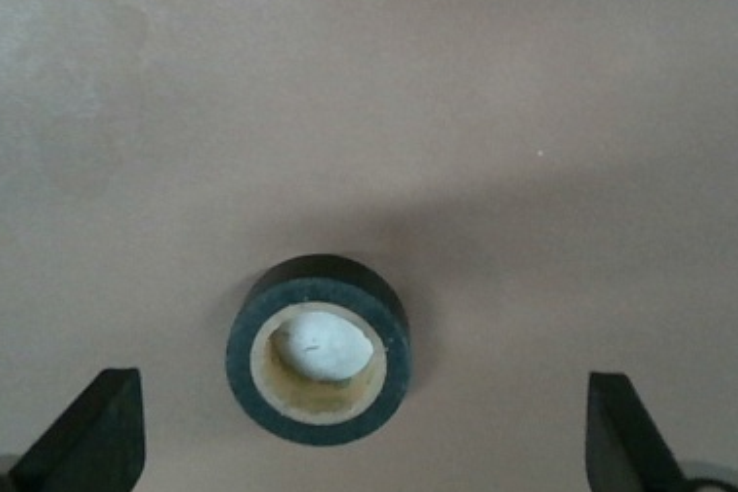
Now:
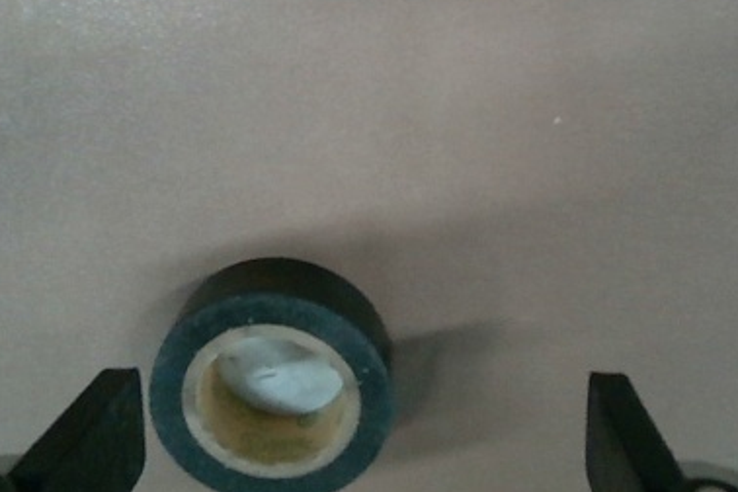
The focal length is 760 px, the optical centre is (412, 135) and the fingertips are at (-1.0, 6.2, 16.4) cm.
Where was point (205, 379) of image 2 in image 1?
[268, 344]
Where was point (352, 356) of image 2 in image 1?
[381, 328]
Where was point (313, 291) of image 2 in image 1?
[353, 278]
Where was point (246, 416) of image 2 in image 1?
[296, 377]
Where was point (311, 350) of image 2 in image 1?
[350, 322]
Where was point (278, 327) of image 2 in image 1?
[326, 303]
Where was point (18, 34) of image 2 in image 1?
[137, 79]
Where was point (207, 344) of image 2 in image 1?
[272, 316]
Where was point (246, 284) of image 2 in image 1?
[303, 271]
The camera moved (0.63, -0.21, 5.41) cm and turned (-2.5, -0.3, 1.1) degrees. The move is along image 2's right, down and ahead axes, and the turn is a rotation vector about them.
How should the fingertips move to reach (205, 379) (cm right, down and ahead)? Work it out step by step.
Same point in image 1: (268, 344)
Lens distortion: small
Corrected for the turn = (268, 344) rotated by (2.5, 0.3, -1.1) degrees = (277, 311)
Disparity in x = 277 − 205 = 72 px
Pixels from centre = 277 − 412 = -135 px
Depth = (focal length × move right − pixels from centre × move ahead) / disparity = (760 × 0.63 − (-135) × 5.41) / 72 = (478.8 − (-730.35)) / 72 = 1209.15 / 72 = 16.8 cm
Right of the camera = (x − centre x) × depth / focal length = (205 − 412) × 16.8 / 760 = -4.6 cm
Down from the camera = (y − centre y) × depth / focal length = (379 − 135) × 16.8 / 760 = 5.4 cm
Offset = (right, down, depth) − fingertips = (-4.6, 5.4, 16.8) − (-1.0, 6.2, 16.4) = (-3.6, -0.8, 0.4) cm
Between the fingers? maybe
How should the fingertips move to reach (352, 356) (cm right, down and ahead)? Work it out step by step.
Same point in image 1: (381, 328)
Lens distortion: small
Corrected for the turn = (381, 328) rotated by (2.5, 0.3, -1.1) degrees = (389, 294)
Disparity in y = 294 − 356 = -62 px
Pixels from centre = 294 − 135 = 159 px
Depth = (focal length × move down − pixels from centre × move ahead) / disparity = (760 × (-0.21) − 159 × 5.41) / (-62) = (-159.6 − 860.19) / (-62) = -1019.79 / (-62) = 16.4 cm
Right of the camera = (x − centre x) × depth / focal length = (352 − 412) × 16.4 / 760 = -1.3 cm
Down from the camera = (y − centre y) × depth / focal length = (356 − 135) × 16.4 / 760 = 4.8 cm
Offset = (right, down, depth) − fingertips = (-1.3, 4.8, 16.4) − (-1.0, 6.2, 16.4) = (-0.3, -1.4, 0.0) cm
Between the fingers? maybe
